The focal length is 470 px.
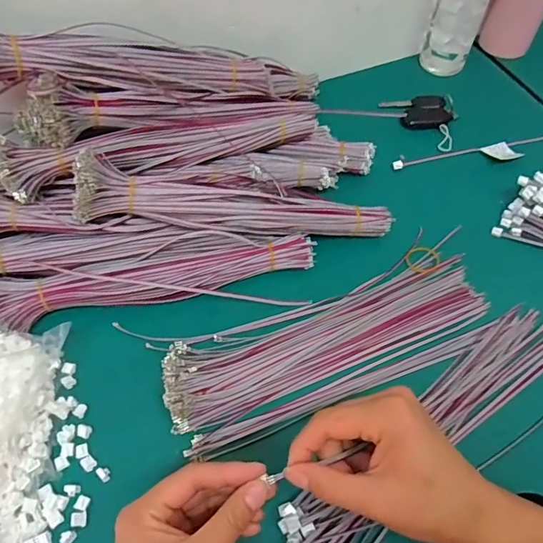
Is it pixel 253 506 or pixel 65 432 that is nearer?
pixel 253 506

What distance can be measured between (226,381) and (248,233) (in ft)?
0.453

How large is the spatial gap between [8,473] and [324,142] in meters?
0.416

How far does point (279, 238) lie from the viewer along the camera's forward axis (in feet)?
1.486

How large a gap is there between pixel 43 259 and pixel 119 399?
0.138m

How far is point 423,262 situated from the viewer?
0.466 m

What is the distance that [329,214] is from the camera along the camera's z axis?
0.458m

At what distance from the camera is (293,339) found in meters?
0.421

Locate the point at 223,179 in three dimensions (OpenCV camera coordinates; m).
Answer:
(-0.044, -0.085, 0.441)

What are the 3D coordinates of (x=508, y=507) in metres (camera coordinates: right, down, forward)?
(0.136, 0.135, 0.271)

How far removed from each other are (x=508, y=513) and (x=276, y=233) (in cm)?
28.4

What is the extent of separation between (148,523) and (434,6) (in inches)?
24.58

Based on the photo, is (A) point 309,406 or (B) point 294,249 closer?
(A) point 309,406

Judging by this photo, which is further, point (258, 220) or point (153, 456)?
point (258, 220)

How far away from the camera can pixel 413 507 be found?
0.852 feet

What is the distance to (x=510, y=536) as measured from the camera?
25.9 cm

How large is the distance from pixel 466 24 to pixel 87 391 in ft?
1.969

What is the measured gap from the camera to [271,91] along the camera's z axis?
0.514m

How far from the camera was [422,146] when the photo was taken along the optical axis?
559 millimetres

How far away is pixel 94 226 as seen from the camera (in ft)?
1.366

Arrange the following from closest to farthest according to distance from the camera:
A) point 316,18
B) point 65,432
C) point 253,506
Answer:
point 253,506, point 65,432, point 316,18

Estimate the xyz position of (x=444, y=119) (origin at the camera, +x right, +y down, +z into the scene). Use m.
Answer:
(0.207, -0.181, 0.566)

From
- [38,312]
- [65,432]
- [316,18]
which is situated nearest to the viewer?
[65,432]
